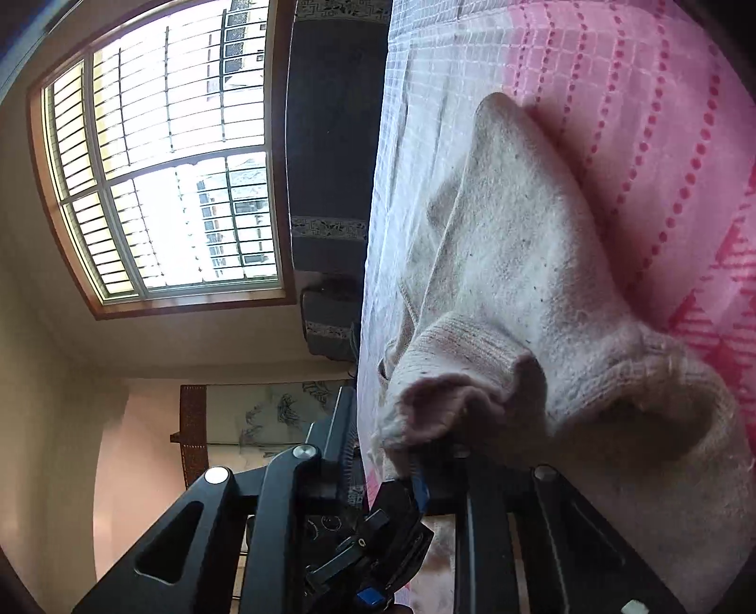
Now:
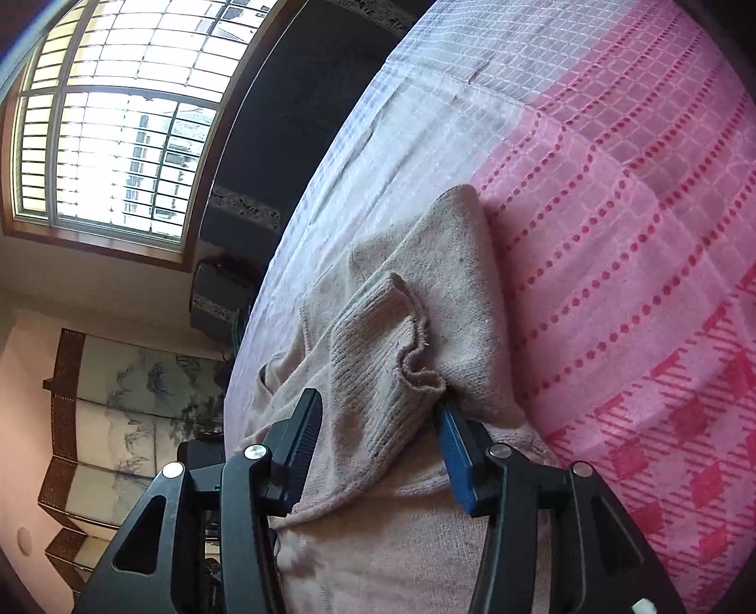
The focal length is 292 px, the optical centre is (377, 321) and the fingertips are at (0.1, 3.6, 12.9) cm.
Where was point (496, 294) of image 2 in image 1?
[564, 172]
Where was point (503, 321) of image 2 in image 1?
[580, 197]
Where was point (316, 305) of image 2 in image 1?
[412, 277]
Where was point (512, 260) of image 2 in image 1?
[569, 140]
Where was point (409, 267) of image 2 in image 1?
[477, 191]
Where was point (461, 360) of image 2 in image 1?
[548, 255]
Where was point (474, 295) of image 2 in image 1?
[540, 182]
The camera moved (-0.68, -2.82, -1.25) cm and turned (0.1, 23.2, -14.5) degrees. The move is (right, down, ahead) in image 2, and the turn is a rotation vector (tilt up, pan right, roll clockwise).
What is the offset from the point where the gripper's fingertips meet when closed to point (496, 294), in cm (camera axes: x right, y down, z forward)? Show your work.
Match in image 1: (564, 172)
Lens distortion: too large to triangulate
Depth by eye ≈ 11.3 cm
Right of the camera ≈ 4.9 cm
Down from the camera ≈ -1.1 cm
From the fingertips = (right, down, depth) − fingertips = (4.9, -1.1, 11.3) − (0.1, 3.6, 12.9) = (4.8, -4.7, -1.6) cm
Between the fingers? no
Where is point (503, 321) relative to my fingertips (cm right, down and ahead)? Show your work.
Match in image 1: (580, 197)
Lens distortion: too large to triangulate
Depth by eye ≈ 10.9 cm
Right of the camera ≈ 5.0 cm
Down from the camera ≈ 0.0 cm
From the fingertips = (right, down, depth) − fingertips = (5.0, 0.0, 10.9) − (0.1, 3.6, 12.9) = (4.9, -3.6, -2.0) cm
Between the fingers? no
